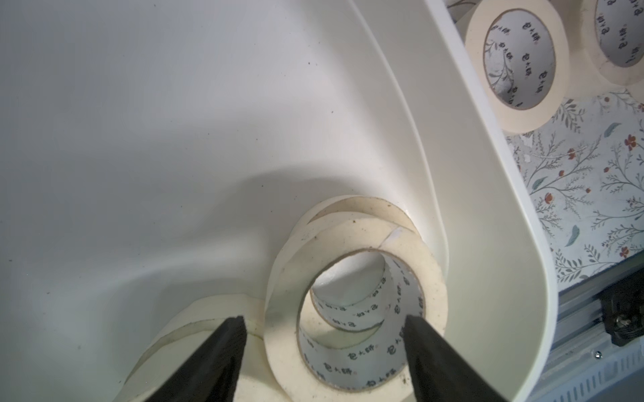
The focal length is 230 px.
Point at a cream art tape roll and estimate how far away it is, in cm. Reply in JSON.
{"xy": [363, 372], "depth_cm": 14.6}
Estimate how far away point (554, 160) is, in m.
0.25
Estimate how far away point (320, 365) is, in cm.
14.1
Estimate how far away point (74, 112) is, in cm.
15.9
